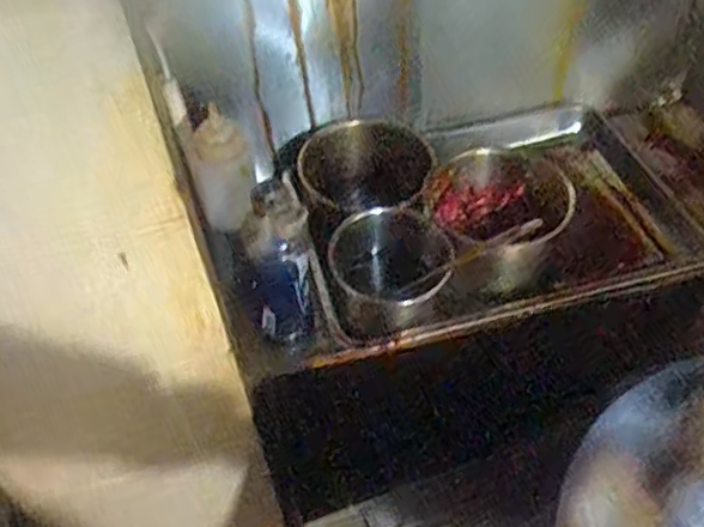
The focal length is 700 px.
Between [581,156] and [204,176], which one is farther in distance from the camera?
[581,156]

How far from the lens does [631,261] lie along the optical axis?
90.3 centimetres

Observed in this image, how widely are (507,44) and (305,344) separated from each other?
533mm

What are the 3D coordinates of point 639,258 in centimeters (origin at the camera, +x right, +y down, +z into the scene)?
(37.1, -0.7, 90.6)

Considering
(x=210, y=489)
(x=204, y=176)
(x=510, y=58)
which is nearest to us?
(x=204, y=176)

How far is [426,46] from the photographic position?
3.220 ft

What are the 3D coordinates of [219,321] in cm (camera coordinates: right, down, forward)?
(-14.3, 6.3, 76.0)

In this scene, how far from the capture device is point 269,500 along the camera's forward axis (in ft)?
3.153

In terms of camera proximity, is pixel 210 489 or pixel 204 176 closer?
pixel 204 176

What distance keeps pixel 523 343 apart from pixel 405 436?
0.207 metres

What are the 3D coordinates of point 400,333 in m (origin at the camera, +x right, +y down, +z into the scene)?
(0.054, 0.078, 0.789)

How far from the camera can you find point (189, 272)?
27.13 inches

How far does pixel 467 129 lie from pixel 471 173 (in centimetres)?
15.9

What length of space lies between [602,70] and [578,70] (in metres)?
0.038

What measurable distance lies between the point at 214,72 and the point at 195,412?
0.409 meters

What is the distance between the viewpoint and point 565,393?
3.180 feet

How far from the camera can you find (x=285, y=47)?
0.898 metres

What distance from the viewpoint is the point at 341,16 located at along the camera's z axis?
34.39 inches

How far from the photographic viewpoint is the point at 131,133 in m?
0.589

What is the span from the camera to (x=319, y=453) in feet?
3.172

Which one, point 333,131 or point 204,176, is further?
point 333,131

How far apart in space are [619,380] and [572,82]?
1.465 feet

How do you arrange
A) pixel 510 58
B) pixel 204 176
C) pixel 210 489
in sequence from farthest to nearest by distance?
pixel 510 58
pixel 210 489
pixel 204 176
